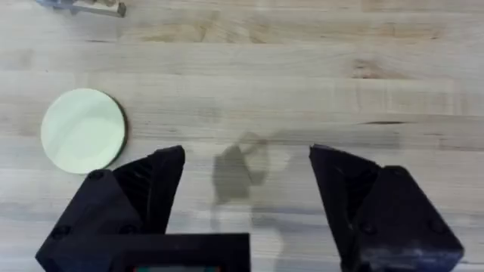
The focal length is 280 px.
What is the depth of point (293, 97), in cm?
36.8
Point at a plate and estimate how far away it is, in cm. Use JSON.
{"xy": [83, 130], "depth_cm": 37.8}
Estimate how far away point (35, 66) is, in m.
0.390
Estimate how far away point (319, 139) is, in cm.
36.2
